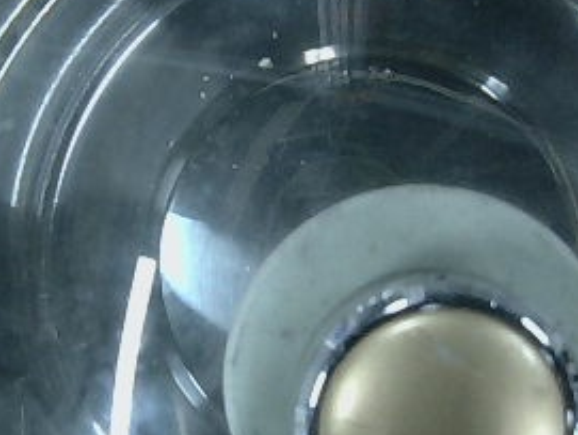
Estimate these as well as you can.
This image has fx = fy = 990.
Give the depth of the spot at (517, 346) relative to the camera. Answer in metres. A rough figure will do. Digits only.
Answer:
0.15
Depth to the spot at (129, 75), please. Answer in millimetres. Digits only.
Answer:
269
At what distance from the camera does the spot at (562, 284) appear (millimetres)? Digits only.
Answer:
169
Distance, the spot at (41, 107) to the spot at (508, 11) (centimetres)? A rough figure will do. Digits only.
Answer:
12
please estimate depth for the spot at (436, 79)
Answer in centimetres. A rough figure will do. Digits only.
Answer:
29
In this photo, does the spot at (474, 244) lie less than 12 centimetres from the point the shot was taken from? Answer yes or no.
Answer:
No
